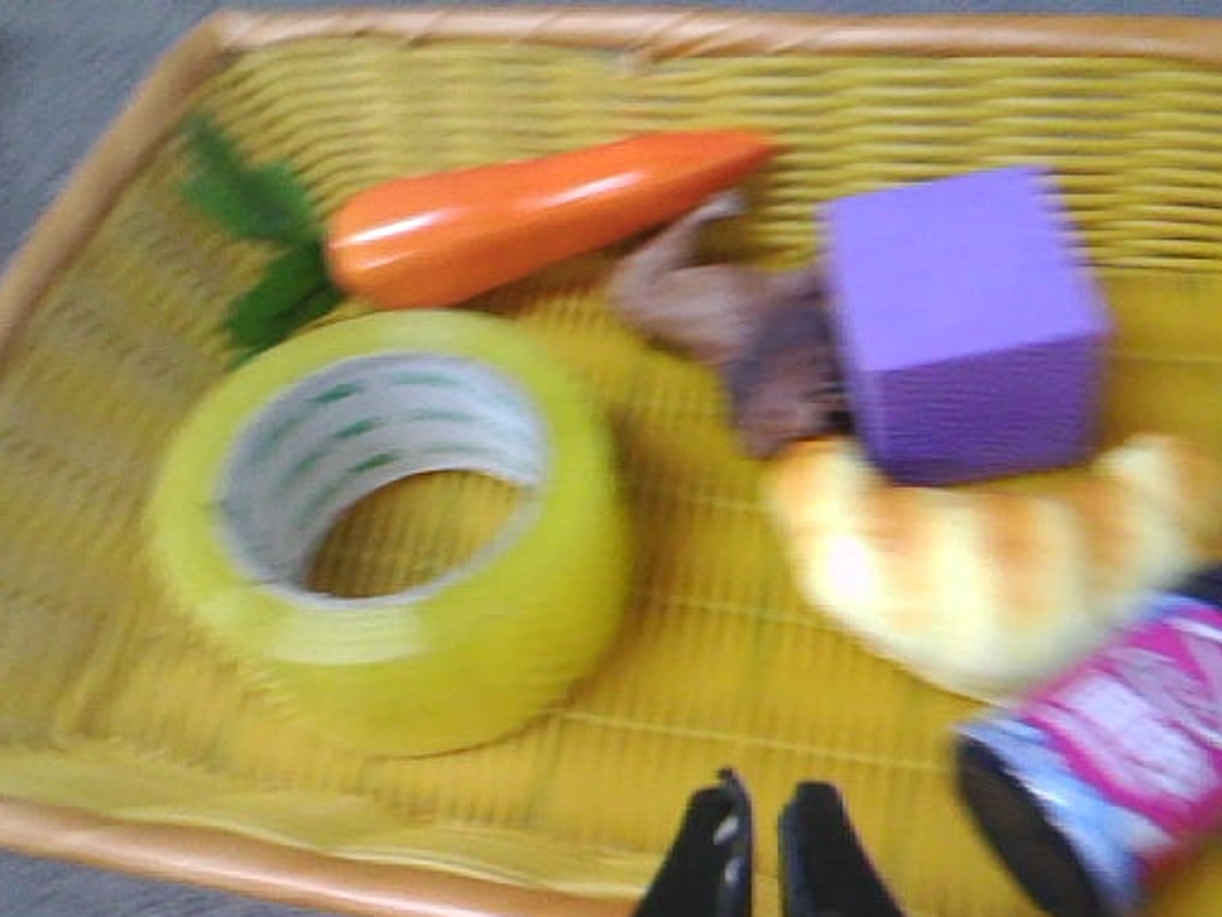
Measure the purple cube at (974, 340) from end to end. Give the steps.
Real size ≈ 8.2 cm
Edges: (945, 178), (999, 473)
Apparent size = √((999 − 945)² + (473 − 178)²) = 300 px
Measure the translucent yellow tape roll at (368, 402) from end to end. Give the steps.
Real size ≈ 12.2 cm
Edges: (243, 365), (572, 678)
Apparent size = √((572 − 243)² + (678 − 365)²) = 454 px
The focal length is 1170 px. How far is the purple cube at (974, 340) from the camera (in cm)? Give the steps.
Depth = focal length × real size ÷ apparent size = 1170 × 8.2 ÷ 300 = 32.0 cm
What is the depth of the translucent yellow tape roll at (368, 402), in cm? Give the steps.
Depth = focal length × real size ÷ apparent size = 1170 × 12.2 ÷ 454 = 31.4 cm
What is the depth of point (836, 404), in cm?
32.5
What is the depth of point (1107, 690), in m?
0.247
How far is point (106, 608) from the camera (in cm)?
32.0
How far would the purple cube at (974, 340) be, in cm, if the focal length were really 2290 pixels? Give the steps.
Depth = focal length × real size ÷ apparent size = 2290 × 8.2 ÷ 300 = 62.6 cm
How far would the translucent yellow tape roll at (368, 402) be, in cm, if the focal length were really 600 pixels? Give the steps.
Depth = focal length × real size ÷ apparent size = 600 × 12.2 ÷ 454 = 16.1 cm
